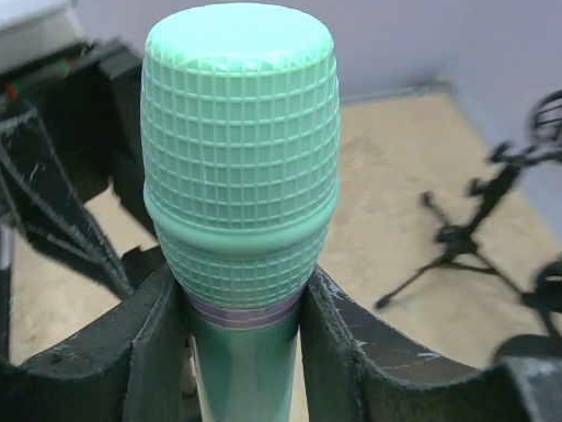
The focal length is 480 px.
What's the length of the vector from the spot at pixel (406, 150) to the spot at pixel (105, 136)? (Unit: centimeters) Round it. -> 58 cm
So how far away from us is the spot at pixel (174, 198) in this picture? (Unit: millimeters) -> 94 mm
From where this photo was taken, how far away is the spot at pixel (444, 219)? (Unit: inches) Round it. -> 26 in
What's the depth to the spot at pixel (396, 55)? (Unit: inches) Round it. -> 33 in
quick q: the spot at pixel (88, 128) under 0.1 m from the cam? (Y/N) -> N
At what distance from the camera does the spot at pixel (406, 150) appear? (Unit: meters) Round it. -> 0.75 m
